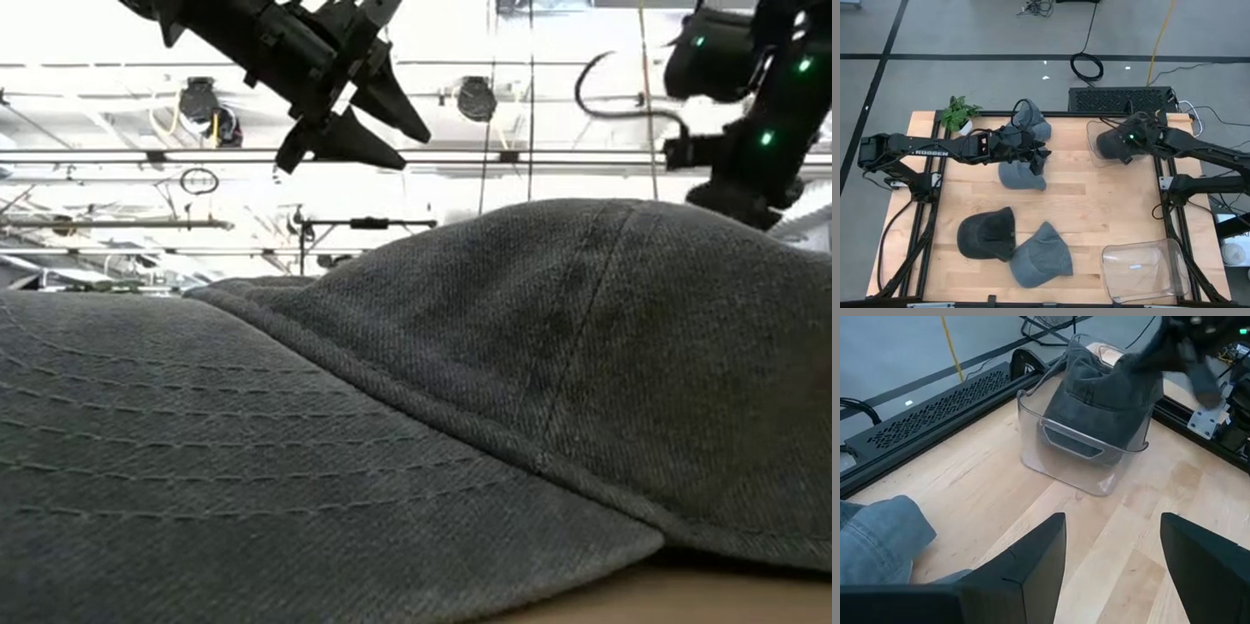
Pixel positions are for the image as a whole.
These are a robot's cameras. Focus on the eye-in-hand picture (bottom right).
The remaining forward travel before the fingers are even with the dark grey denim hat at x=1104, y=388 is 30.3 centimetres.
